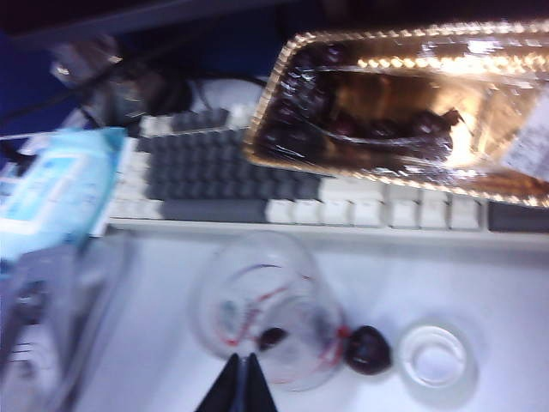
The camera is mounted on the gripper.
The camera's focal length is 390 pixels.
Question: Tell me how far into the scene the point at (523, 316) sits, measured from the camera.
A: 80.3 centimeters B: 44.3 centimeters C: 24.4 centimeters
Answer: C

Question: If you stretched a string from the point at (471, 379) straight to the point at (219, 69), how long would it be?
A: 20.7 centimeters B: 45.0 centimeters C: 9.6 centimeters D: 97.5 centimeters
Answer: B

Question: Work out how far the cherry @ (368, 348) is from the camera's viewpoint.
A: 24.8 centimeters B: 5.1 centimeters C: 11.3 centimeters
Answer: A

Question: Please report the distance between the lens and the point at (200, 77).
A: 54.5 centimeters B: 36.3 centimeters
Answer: A

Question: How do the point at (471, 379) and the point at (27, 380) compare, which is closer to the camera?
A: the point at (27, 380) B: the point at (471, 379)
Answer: B

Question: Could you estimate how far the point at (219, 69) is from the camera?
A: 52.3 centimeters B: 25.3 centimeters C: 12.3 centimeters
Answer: A

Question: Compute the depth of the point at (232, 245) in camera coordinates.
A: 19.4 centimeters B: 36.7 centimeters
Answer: B

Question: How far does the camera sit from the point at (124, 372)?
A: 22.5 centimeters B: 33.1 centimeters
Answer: B

